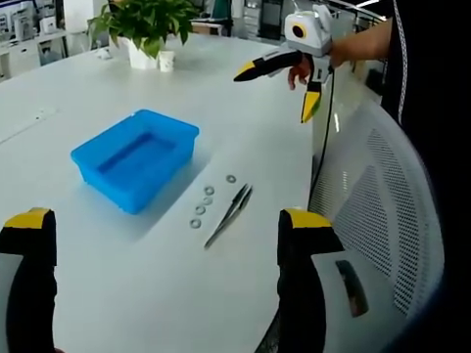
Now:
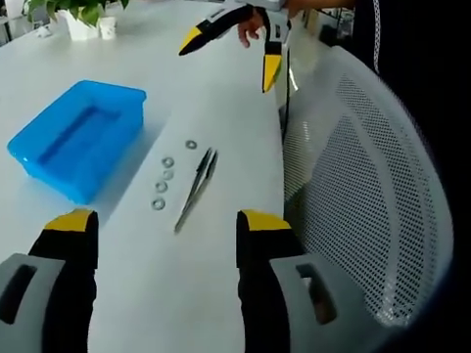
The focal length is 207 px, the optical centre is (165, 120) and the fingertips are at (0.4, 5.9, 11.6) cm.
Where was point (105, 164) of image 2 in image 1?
[156, 184]
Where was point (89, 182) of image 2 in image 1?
[141, 197]
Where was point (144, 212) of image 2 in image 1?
[182, 229]
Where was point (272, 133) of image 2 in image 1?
[304, 176]
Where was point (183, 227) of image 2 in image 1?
[213, 245]
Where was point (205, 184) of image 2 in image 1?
[237, 213]
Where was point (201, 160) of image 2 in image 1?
[237, 193]
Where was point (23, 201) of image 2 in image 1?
[76, 203]
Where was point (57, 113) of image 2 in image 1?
[118, 134]
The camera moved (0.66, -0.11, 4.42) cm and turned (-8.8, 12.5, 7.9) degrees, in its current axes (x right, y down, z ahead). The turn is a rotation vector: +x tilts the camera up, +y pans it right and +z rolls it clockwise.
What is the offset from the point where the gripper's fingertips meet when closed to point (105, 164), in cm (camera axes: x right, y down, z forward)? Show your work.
Same point in image 1: (156, 184)
Lens distortion: too large to triangulate
Depth ≈ 22.2 cm
Right of the camera ≈ -6.8 cm
Down from the camera ≈ 5.0 cm
From the fingertips = (right, down, depth) - fingertips = (-6.8, 5.0, 22.2) - (0.4, 5.9, 11.6) = (-7.2, -0.9, 10.6) cm
Between the fingers? no
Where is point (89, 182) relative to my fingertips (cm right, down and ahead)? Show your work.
Same point in image 1: (141, 197)
Lens distortion: too large to triangulate
Depth ≈ 19.5 cm
Right of the camera ≈ -7.8 cm
Down from the camera ≈ 6.3 cm
From the fingertips = (right, down, depth) - fingertips = (-7.8, 6.3, 19.5) - (0.4, 5.9, 11.6) = (-8.2, 0.4, 7.9) cm
Between the fingers? no
